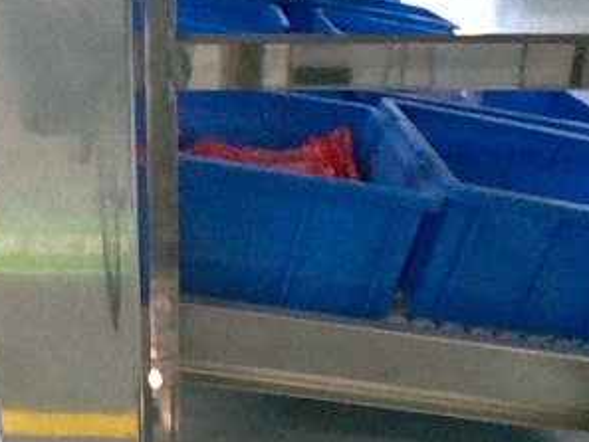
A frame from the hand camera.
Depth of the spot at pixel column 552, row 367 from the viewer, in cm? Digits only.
95.0
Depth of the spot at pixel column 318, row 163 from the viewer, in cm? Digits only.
110.1
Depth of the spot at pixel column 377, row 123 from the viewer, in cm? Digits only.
114.0
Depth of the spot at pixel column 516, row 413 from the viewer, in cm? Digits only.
97.5
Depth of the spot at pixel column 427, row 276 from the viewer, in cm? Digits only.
95.2
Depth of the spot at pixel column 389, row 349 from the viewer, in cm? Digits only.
91.7
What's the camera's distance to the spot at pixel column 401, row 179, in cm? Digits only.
99.9
